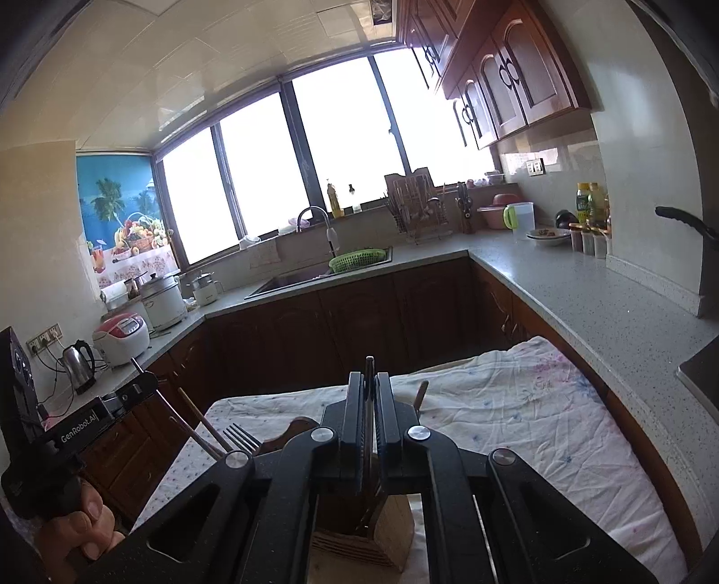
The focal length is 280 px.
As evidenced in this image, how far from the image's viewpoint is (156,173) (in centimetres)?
170.6

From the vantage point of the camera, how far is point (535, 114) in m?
0.600

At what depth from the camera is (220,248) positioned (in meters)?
1.993

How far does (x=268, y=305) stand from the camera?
1.316 metres

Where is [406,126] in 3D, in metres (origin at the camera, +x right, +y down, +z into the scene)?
(0.281, -1.234, 1.573)

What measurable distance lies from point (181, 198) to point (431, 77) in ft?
6.907

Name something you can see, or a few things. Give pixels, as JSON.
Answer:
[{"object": "silver metal fork", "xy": [240, 438]}, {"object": "thin dark chopstick", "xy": [369, 373]}]

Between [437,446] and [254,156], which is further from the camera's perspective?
[254,156]

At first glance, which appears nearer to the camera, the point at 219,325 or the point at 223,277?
the point at 219,325

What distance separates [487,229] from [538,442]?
1.405m

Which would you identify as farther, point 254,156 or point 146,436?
point 254,156

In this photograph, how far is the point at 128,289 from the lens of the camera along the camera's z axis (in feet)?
4.327

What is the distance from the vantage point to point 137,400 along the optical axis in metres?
0.150

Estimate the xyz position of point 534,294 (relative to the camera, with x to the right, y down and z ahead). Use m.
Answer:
(0.399, -0.033, 0.565)

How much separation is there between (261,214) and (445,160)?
137.3 centimetres

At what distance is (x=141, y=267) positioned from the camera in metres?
1.553

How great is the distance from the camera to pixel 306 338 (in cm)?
136.3

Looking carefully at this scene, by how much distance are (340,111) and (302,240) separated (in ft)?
3.202
